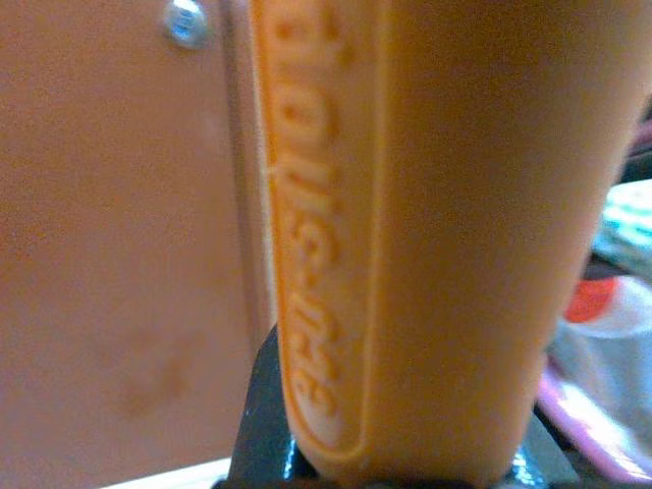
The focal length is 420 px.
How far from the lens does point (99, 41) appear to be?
1.744 feet

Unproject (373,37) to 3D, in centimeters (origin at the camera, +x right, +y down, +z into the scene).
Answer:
(0.4, -2.0, 3.9)

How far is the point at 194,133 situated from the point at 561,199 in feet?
2.112

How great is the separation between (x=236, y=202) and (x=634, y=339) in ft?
2.088

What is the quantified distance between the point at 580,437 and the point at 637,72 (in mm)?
766

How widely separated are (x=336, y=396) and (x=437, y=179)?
3.4cm

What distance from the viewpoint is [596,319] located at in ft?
2.121

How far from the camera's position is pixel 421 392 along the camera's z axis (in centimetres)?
5.4

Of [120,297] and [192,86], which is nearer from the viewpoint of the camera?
[192,86]

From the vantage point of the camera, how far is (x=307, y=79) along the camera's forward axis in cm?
4.4

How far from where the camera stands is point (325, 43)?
4.2 centimetres

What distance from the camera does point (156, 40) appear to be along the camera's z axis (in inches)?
21.63

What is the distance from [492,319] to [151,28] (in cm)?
62.7

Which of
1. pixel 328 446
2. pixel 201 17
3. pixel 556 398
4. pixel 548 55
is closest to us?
pixel 548 55

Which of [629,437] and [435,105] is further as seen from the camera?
[629,437]

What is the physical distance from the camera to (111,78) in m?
0.555

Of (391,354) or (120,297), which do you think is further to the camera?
(120,297)

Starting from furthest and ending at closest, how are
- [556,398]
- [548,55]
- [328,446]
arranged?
[556,398] → [328,446] → [548,55]

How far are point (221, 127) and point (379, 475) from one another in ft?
2.078

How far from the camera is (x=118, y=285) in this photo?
0.694m

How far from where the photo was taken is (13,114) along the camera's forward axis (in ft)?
1.777

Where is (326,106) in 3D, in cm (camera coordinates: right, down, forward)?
(0.0, -1.5, 4.4)

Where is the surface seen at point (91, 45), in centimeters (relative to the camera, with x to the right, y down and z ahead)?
(-30.9, -25.7, 53.2)
